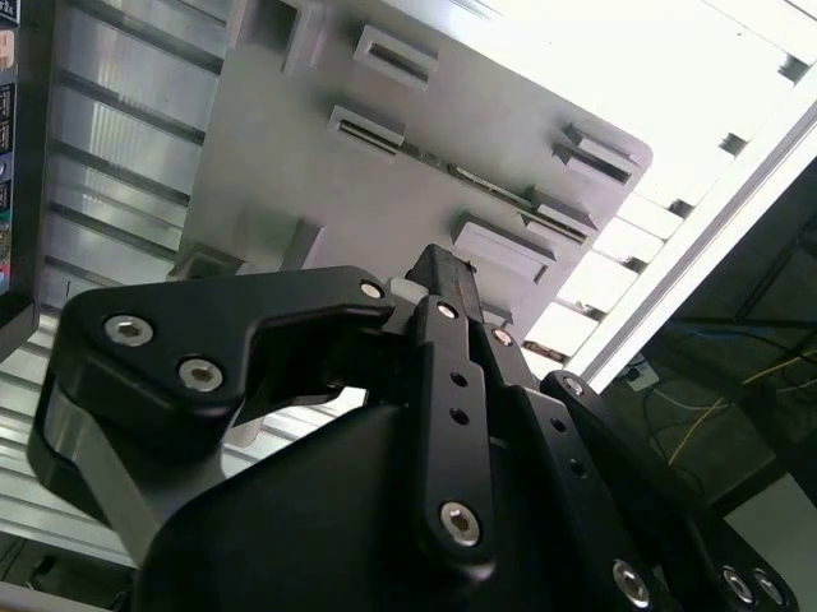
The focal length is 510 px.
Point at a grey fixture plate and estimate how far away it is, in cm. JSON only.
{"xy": [282, 171], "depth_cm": 27.4}
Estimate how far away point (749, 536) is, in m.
1.657
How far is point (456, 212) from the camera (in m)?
0.281
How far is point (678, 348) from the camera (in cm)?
129.9
